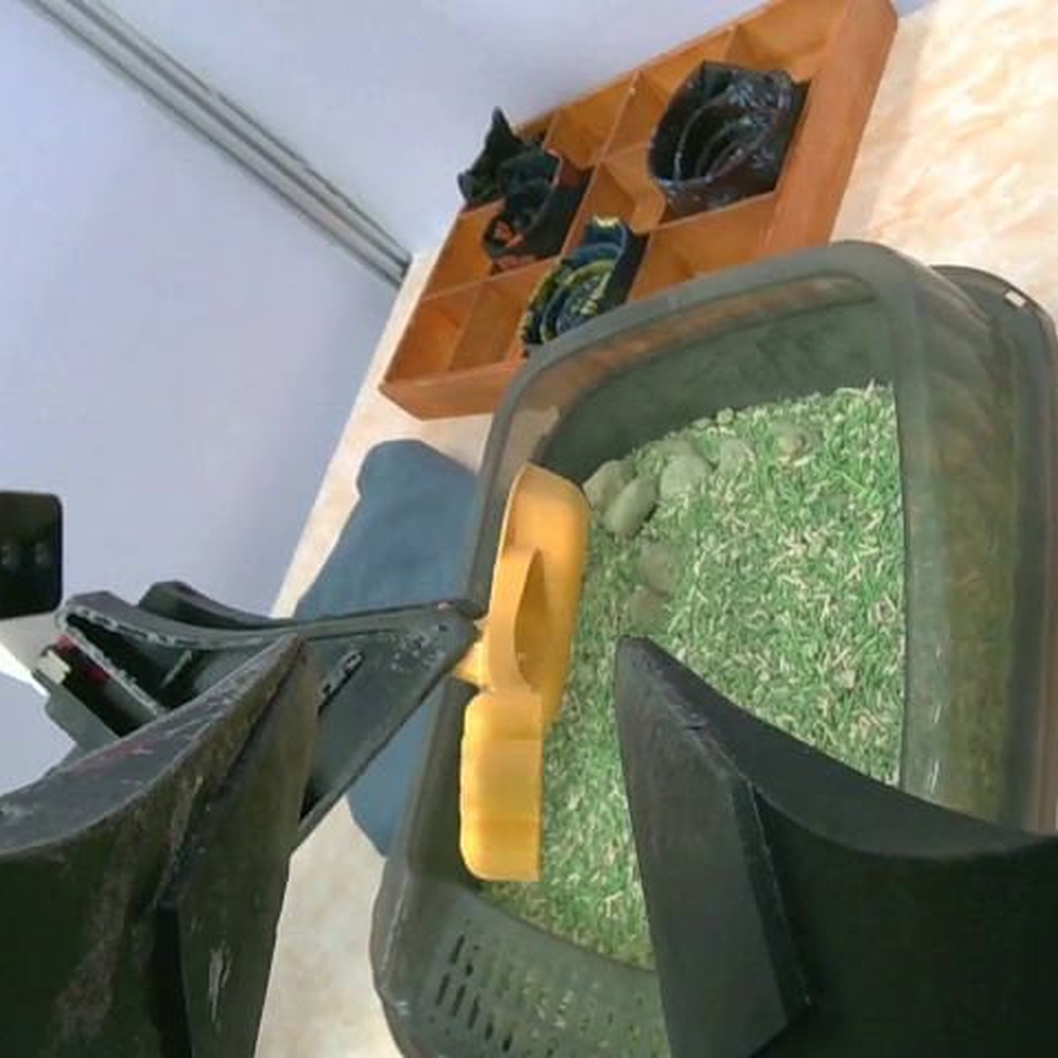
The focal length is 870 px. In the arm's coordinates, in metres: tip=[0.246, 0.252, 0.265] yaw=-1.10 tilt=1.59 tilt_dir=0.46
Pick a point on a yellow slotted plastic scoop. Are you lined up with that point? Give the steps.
Yellow slotted plastic scoop: pixel (519, 662)
Going straight down, the gripper lands at: (1001, 951)
Gap right in the image ≈ -0.069 m
Gap up in the image ≈ 0.071 m
Image right, in the arm's axes = (cos(yaw), sin(yaw)) = (cos(-1.10), sin(-1.10)) = (0.454, -0.891)
Image up, in the arm's axes = (-sin(yaw), cos(yaw)) = (0.891, 0.454)
Move = gap right × image right + gap up × image up = -0.069 × (0.454, -0.891) + 0.071 × (0.891, 0.454) = (0.032, 0.094) m
New position = tip + move = (0.246, 0.252) + (0.032, 0.094) = (0.278, 0.346) m
Length of the move = √(0.032² + 0.094²) = 0.099 m
Lined up (within 0.02 m)? 0.099 ≥ 0.02, so no
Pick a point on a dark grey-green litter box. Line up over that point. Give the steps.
Dark grey-green litter box: pixel (474, 981)
Going straight down, the gripper lands at: (1001, 951)
Gap right in the image ≈ -0.170 m
Gap up in the image ≈ 0.007 m (as if seen from straight overhead; perspective puts the point's pixel below the landing spot)
Image right, in the arm's axes = (cos(yaw), sin(yaw)) = (cos(-1.10), sin(-1.10)) = (0.454, -0.891)
Image up, in the arm's axes = (-sin(yaw), cos(yaw)) = (0.891, 0.454)
Move = gap right × image right + gap up × image up = -0.170 × (0.454, -0.891) + 0.007 × (0.891, 0.454) = (-0.071, 0.155) m
New position = tip + move = (0.246, 0.252) + (-0.071, 0.155) = (0.175, 0.407) m
Length of the move = √((-0.071)² + 0.155²) = 0.170 m
Lined up before the move (within 0.02 m)? 0.170 ≥ 0.02, so no
